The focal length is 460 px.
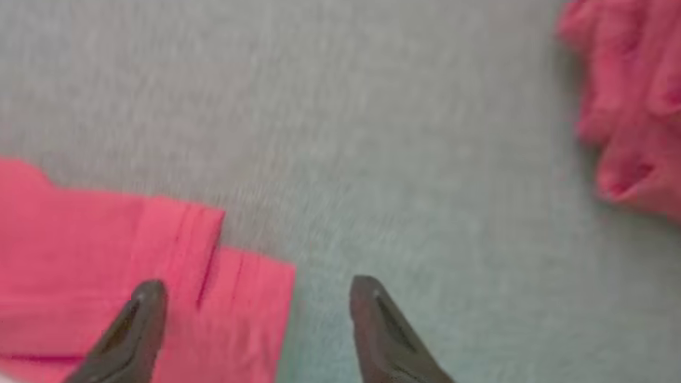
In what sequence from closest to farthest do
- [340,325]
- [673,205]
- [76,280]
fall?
[76,280] → [340,325] → [673,205]

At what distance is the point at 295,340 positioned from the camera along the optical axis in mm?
145

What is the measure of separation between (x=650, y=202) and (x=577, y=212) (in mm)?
21

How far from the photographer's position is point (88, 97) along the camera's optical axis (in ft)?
0.51

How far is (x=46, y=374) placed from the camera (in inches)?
4.43

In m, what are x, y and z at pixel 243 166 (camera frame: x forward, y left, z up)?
(0.161, 0.034, 0.009)

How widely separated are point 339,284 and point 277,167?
0.152 ft

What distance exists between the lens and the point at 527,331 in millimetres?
163

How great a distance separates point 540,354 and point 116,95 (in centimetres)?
17.3

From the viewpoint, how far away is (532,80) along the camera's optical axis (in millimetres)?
200

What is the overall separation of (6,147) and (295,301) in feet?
0.38

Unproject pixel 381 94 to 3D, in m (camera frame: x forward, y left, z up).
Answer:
(0.183, -0.014, 0.036)

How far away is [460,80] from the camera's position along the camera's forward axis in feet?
0.63

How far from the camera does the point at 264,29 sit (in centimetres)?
18.2

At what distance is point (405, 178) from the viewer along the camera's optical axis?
0.17 meters

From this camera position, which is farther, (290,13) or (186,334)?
(290,13)

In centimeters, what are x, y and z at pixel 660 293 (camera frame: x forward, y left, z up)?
(17.9, -11.2, -3.7)

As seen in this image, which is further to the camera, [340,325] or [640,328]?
[640,328]

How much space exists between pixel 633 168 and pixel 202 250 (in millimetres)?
145

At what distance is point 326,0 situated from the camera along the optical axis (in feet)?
0.64

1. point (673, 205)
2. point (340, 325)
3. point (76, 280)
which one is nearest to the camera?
point (76, 280)

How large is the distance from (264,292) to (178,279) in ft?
0.09

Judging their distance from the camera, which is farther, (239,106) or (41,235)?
(239,106)
